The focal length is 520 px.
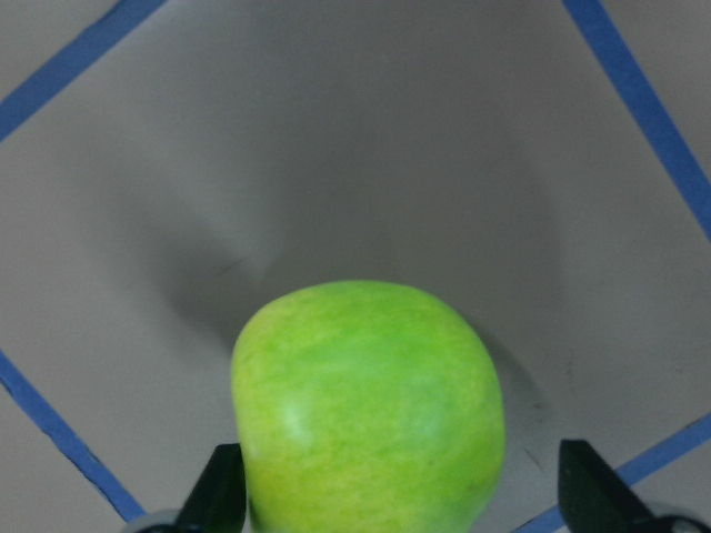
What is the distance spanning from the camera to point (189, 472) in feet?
0.636

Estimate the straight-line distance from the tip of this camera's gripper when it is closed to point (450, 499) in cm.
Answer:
4.6

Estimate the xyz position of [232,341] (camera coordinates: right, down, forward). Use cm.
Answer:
(-4.5, 2.6, 18.3)

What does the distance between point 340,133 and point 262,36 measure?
0.126 feet

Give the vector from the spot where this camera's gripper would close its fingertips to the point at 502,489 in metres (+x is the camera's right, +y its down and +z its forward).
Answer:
(0.042, 0.026, 0.035)

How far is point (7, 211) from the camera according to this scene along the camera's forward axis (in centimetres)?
17.4

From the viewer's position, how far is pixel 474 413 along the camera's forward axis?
12.1cm

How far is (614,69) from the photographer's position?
0.164 meters

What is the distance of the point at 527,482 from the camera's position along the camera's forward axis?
7.65 inches

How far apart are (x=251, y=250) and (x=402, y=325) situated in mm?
75

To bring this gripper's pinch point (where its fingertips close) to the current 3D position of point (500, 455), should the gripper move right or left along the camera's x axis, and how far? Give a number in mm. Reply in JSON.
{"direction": "right", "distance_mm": 24}

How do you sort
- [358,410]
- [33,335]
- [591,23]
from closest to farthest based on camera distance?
[358,410] < [591,23] < [33,335]

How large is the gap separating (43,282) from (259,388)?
10.8 centimetres

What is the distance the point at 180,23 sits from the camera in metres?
0.162

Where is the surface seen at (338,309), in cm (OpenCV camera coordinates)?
(-0.5, 1.0, 12.5)

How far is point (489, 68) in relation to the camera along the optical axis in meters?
0.164

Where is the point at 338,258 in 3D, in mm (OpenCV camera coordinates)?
(-7, -4, 177)

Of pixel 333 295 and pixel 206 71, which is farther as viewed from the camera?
pixel 206 71

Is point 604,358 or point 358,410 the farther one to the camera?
point 604,358

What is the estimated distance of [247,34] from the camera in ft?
0.533

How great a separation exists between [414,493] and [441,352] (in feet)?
0.103

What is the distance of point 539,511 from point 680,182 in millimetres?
130

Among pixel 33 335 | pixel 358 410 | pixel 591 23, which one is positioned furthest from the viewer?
pixel 33 335

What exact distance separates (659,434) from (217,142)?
0.622ft

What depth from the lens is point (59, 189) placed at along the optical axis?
0.566 ft

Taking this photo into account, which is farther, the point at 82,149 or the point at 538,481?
the point at 538,481

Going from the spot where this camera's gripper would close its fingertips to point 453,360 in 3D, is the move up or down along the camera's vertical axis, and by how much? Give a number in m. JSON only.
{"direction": "up", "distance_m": 0.036}
